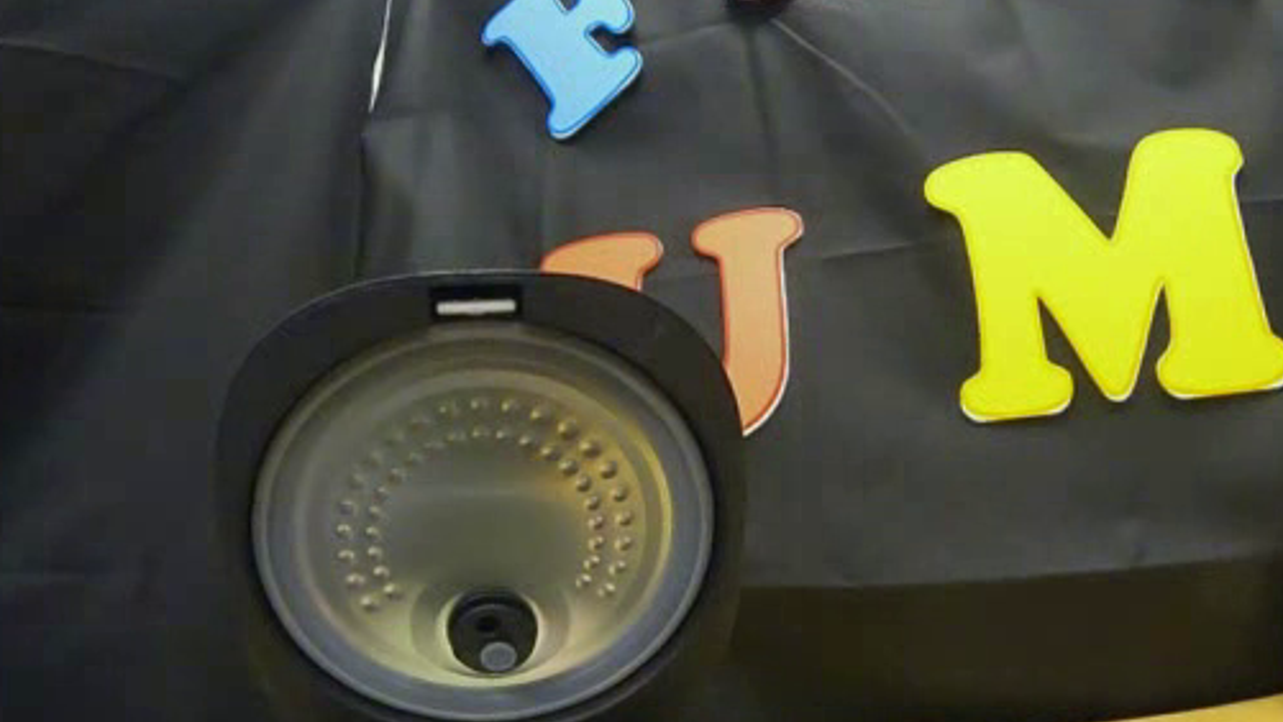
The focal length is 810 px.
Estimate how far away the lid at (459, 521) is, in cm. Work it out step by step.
Physical size ~ 20.2 cm
Opposite edges: (224, 530), (739, 512)
Size in the image = sqrt((739 - 224)**2 + (530 - 512)**2) = 515 px
Depth = focal length * physical size / size in the image = 810 * 20.2 / 515 = 31.8 cm
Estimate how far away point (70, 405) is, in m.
0.818
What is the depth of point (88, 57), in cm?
77.6
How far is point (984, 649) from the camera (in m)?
0.666
